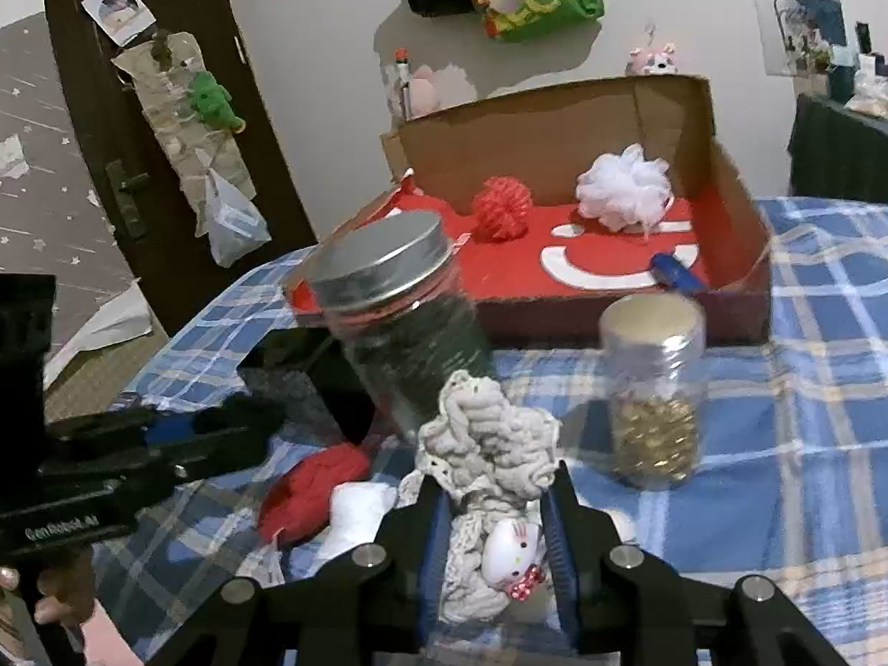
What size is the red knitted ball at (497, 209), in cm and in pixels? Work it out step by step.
Real span ≈ 5.7 cm
Edge pixels: (474, 215), (531, 201)
Apparent span = √((531 - 474)² + (215 - 201)²) = 59 px
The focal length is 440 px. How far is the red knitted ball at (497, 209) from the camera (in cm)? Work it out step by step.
Distance = focal length · real span / apparent span = 440 · 5.7 / 59 = 42.5 cm
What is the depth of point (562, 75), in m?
1.094
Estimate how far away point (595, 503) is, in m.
0.190
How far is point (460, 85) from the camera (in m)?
1.191
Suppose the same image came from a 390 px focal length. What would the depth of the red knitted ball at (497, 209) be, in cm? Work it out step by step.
Distance = focal length · real span / apparent span = 390 · 5.7 / 59 = 37.7 cm
